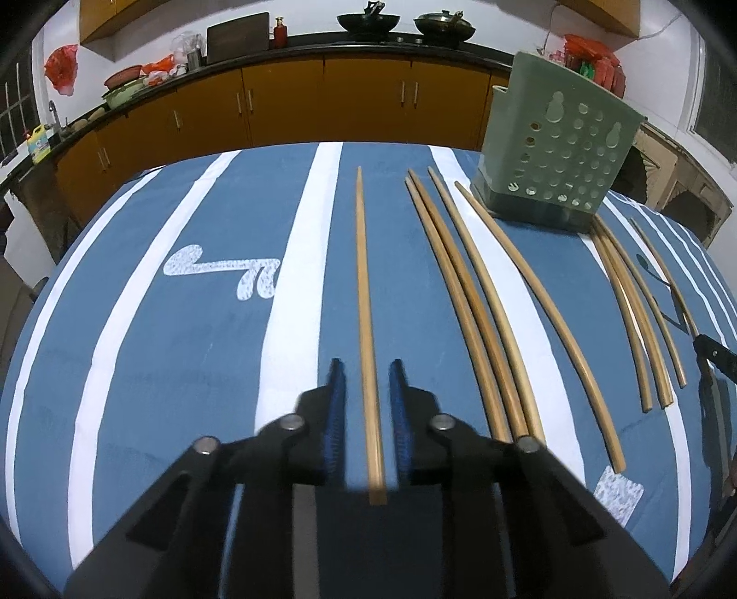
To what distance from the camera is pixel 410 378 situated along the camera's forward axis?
0.130 meters

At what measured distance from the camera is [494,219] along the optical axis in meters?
0.218

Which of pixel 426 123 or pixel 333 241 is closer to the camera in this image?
pixel 333 241

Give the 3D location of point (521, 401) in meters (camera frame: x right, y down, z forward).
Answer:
(0.077, 0.050, 0.121)

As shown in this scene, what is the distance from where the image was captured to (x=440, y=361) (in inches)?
5.33

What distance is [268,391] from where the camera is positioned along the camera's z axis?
0.123 metres

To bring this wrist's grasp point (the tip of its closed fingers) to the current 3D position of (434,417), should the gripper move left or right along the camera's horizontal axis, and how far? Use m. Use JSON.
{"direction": "right", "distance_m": 0.020}

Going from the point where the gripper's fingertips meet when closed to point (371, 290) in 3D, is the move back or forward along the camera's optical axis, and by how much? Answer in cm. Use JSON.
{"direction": "forward", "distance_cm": 3.2}

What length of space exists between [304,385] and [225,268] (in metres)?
0.100

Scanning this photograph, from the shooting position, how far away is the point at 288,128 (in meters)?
1.139

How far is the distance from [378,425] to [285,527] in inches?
3.05

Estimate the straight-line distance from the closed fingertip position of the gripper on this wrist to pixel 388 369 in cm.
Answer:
1.0

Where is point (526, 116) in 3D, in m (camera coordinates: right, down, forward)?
(0.112, -0.129, 0.144)

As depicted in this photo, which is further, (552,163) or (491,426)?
(552,163)

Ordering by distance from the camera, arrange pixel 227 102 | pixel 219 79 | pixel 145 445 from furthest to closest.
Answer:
pixel 227 102
pixel 219 79
pixel 145 445

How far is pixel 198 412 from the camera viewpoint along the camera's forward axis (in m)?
0.112

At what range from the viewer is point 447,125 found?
114.1 centimetres

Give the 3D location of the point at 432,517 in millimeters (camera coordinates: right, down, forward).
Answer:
(27, 89, 89)

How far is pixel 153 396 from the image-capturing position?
11.3 cm

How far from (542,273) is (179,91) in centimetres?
161.1

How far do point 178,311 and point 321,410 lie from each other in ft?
0.408

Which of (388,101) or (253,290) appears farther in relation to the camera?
(388,101)

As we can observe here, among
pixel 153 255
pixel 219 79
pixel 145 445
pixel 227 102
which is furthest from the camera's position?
pixel 227 102

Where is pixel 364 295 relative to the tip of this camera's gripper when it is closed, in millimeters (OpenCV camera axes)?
(-1, -38, 30)

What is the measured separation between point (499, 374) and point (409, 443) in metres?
0.081

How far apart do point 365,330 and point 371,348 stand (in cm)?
1.1

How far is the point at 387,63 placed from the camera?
2.967 feet
